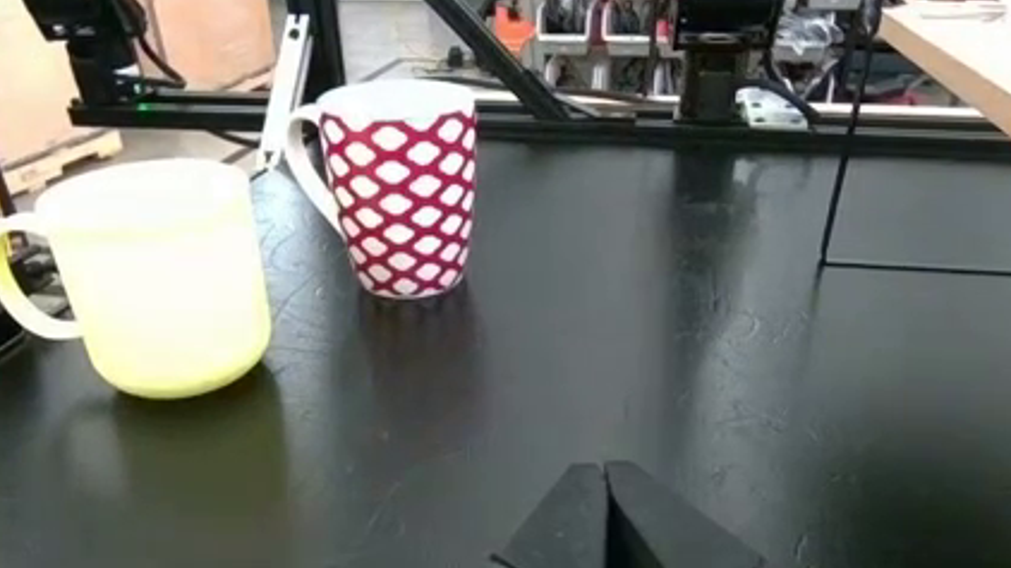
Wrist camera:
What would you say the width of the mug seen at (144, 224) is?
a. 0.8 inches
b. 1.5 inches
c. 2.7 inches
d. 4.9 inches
d
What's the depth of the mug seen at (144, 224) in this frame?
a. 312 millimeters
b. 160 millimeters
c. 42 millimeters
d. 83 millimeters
a
